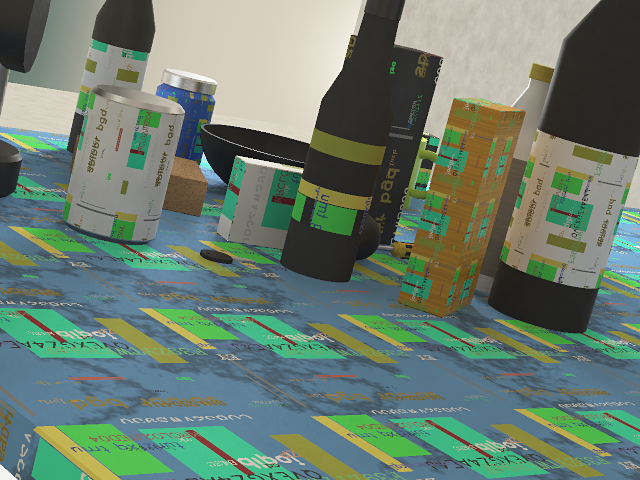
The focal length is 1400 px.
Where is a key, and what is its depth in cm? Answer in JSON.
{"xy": [223, 257], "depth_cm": 109.8}
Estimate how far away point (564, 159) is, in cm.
114.2
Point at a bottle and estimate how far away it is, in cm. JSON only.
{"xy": [345, 154], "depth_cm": 110.4}
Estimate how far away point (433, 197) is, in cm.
109.5
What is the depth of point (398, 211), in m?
1.34
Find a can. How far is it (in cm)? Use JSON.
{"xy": [122, 165], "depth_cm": 104.8}
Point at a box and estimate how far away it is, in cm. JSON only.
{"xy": [259, 202], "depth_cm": 117.7}
